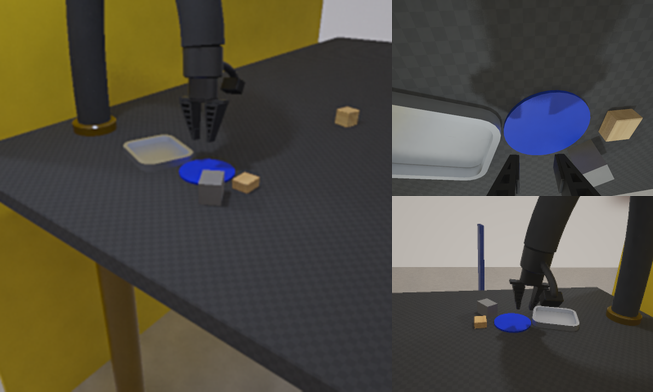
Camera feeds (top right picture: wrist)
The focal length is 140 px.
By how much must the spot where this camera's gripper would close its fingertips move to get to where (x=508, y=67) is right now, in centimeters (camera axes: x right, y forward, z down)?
(-2.1, 0.6, -6.8)

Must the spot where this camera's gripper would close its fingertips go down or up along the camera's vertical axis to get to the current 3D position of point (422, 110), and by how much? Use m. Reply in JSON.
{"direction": "up", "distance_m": 0.037}

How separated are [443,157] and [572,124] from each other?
14.4 cm

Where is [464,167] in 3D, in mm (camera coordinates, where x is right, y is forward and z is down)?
(-70, 168, 83)

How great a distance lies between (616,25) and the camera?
0.100 meters

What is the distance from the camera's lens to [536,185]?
0.753ft

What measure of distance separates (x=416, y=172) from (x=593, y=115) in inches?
7.79

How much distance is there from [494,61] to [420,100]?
65mm

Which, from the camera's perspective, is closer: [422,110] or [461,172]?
[422,110]

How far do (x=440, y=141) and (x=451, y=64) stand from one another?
83mm

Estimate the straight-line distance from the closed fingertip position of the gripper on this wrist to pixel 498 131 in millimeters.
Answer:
42

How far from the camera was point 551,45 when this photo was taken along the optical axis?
0.334 feet

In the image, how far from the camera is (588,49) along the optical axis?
10.7 centimetres

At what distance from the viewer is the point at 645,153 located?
0.706 ft

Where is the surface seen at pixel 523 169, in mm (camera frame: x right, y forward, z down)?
(1, 196, 100)

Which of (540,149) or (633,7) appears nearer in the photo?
(633,7)

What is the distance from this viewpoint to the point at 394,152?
0.139m

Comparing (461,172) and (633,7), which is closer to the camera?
(633,7)

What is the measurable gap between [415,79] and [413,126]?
0.156ft

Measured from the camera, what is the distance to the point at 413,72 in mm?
100

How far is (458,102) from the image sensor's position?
11.9cm

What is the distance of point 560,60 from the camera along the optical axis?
0.359ft

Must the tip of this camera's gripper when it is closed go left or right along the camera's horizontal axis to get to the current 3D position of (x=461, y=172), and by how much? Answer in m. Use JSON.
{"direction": "left", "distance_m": 0.081}

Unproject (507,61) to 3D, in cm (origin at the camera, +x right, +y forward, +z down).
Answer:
(-1.1, 10.4, -2.7)

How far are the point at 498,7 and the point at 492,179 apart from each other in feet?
0.683
